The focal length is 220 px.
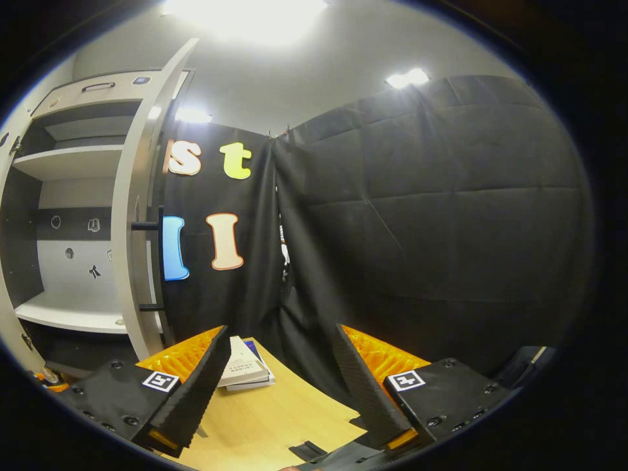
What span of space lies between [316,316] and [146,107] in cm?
104.6

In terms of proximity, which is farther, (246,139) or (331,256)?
(246,139)

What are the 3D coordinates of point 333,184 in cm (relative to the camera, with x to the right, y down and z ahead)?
(8.9, -25.2, 89.2)

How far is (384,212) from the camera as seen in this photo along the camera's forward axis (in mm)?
726

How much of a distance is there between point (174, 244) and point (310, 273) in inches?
25.43

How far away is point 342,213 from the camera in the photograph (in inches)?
33.75

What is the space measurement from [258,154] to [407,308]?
124.8 cm

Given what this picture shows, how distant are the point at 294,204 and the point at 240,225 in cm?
31.8

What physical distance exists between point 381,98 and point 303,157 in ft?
1.776

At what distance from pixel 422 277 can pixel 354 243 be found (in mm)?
307

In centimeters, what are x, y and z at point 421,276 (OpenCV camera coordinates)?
(36.8, 15.1, 62.8)

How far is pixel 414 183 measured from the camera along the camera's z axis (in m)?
0.641

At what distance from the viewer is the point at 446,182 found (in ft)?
1.844

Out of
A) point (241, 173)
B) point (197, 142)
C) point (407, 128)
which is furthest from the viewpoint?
point (241, 173)

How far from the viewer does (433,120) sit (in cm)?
56.0

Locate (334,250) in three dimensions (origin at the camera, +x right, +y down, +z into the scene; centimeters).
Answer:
(9.1, 7.5, 89.9)

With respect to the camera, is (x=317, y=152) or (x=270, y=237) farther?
(x=270, y=237)

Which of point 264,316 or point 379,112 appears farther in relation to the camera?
point 264,316

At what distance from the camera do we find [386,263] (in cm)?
72.2

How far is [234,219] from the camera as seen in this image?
104.6 cm

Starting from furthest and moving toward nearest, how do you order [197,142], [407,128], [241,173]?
1. [241,173]
2. [197,142]
3. [407,128]

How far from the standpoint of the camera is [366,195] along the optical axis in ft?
2.549

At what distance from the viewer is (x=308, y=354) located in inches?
39.80
